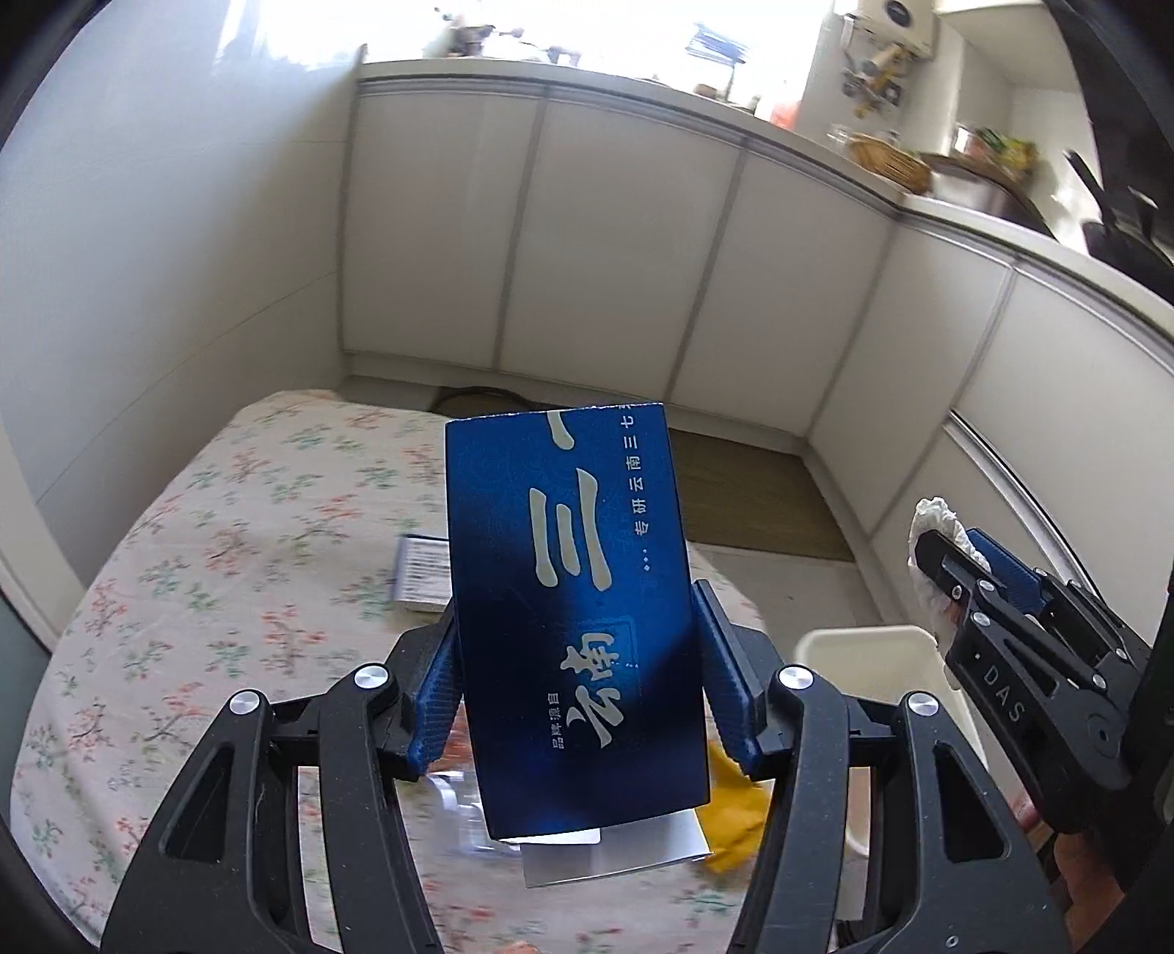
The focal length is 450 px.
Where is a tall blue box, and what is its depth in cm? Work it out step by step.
Pixel: (580, 657)
Endpoints: (459, 632), (690, 605)
Span in the image = √((690 - 459)² + (632 - 605)²) = 233 px
Physical span ≈ 5.2 cm
Distance from the camera = focal length × physical span / span in the image = 450 × 5.2 / 233 = 10.0 cm
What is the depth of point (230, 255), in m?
0.46
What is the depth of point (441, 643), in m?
0.09
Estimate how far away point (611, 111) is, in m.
0.64
